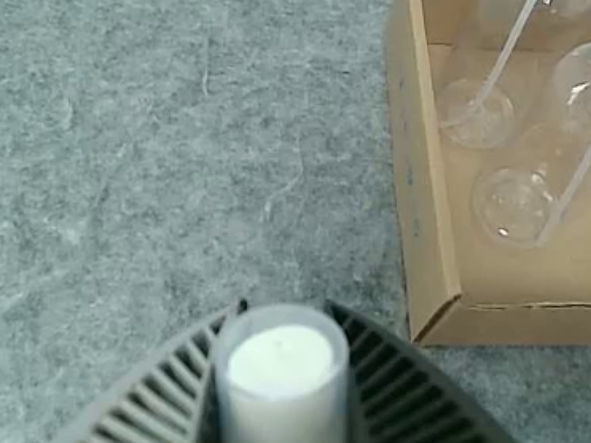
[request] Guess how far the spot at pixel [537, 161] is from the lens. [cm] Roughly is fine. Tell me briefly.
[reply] 31cm or so.
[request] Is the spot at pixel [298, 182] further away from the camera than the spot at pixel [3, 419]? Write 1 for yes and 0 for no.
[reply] 1
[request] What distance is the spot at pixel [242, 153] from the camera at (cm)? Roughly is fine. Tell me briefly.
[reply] The camera is 36cm from the spot at pixel [242, 153].
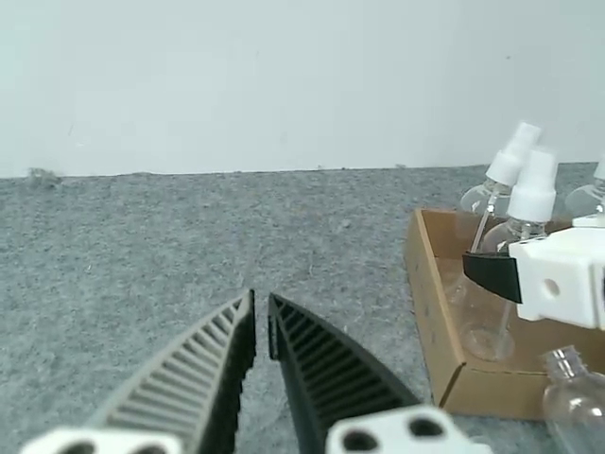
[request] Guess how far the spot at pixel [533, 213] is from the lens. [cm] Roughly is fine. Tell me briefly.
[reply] 25cm or so.
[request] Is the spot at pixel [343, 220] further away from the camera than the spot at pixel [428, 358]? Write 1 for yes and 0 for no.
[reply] 1
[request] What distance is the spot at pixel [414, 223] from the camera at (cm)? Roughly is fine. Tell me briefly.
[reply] The camera is 33cm from the spot at pixel [414, 223].
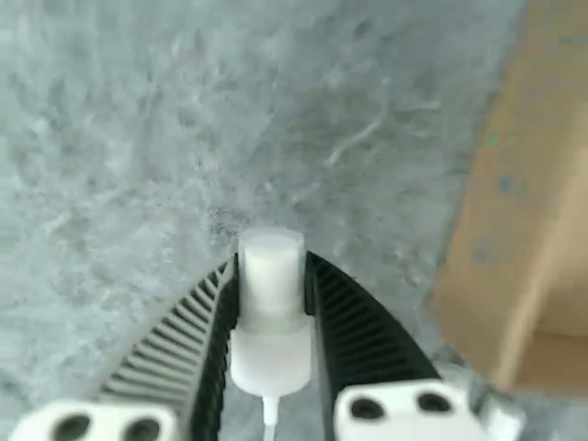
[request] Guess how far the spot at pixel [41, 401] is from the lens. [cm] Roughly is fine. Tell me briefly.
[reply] 17cm or so.
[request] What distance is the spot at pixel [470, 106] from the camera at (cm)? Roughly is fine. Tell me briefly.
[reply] The camera is 15cm from the spot at pixel [470, 106].
